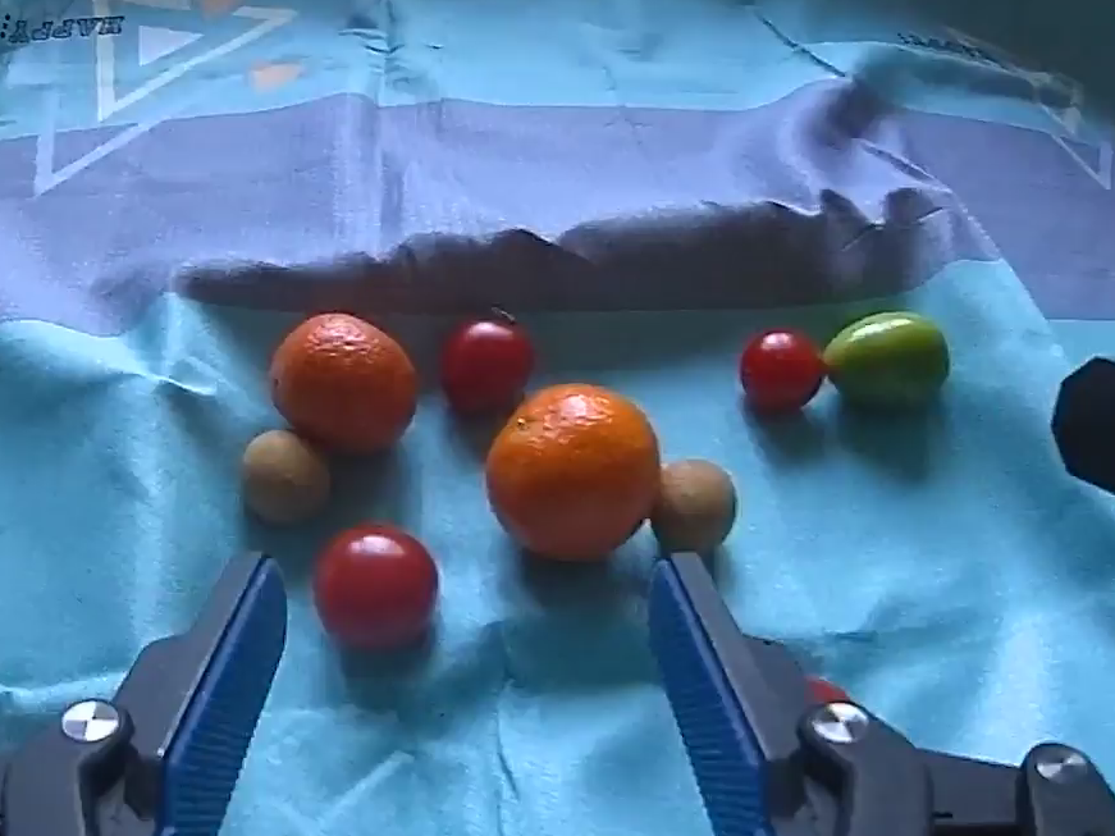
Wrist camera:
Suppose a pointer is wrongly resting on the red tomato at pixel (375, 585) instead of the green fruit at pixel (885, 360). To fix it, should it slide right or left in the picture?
right
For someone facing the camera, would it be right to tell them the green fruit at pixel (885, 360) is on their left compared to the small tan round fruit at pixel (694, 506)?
yes
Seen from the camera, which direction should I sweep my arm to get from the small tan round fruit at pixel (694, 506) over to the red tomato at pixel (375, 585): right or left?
left
